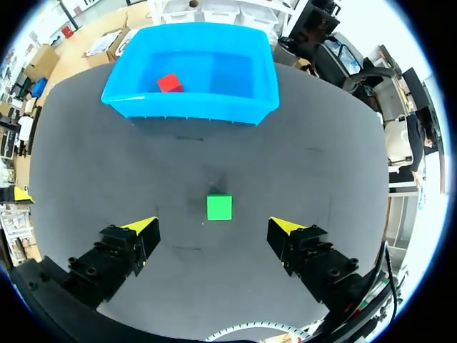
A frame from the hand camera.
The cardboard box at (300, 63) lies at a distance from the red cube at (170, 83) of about 154 cm.
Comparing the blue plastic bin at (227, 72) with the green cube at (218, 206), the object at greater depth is the blue plastic bin.
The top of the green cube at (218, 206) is 3 cm above the tabletop.
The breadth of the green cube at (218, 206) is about 3 cm.
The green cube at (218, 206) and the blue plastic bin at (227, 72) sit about 21 cm from each other.
